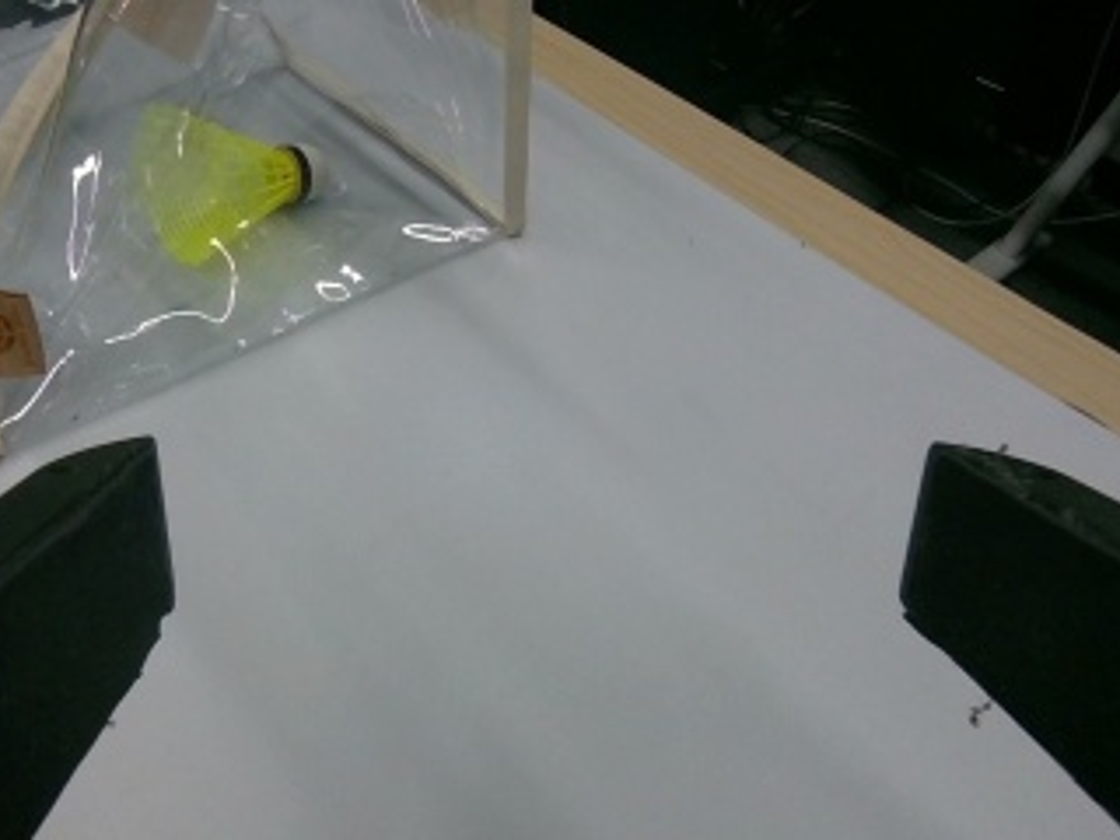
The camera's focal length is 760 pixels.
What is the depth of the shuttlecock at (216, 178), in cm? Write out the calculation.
Actual size ≈ 6.2 cm
Edges: (186, 265), (234, 130)
Apparent size = sqrt((234 - 186)^2 + (265 - 130)^2) = 143 px
Depth = focal length * actual size / apparent size = 760 * 6.2 / 143 = 33.0 cm
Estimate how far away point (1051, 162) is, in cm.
157.7
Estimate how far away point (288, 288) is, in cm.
33.1
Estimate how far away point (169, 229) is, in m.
0.338
